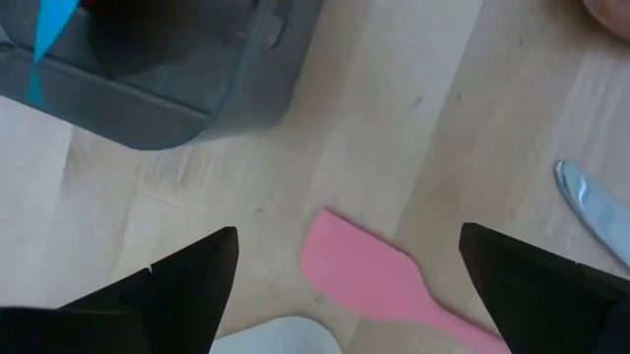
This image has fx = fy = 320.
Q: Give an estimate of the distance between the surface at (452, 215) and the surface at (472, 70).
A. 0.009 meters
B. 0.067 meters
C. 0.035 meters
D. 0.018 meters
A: B
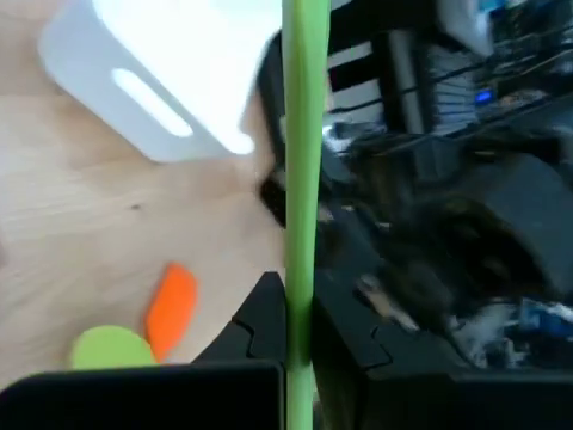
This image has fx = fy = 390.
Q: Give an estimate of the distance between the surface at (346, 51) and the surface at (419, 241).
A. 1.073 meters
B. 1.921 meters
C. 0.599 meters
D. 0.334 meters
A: C
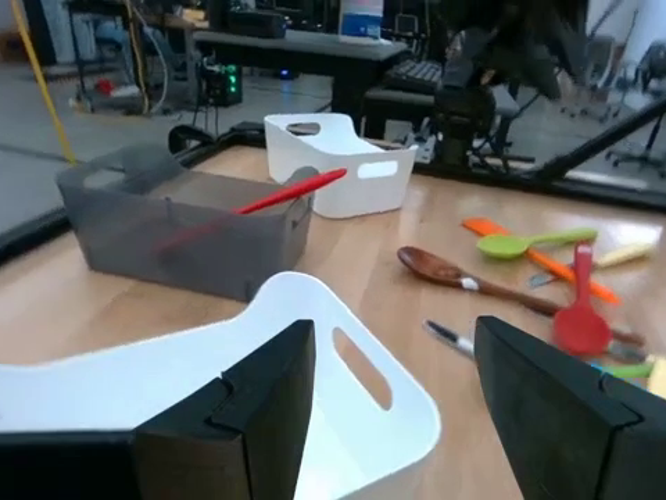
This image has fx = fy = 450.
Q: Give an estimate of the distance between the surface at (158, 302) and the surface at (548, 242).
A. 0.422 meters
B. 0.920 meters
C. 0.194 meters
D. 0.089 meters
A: A
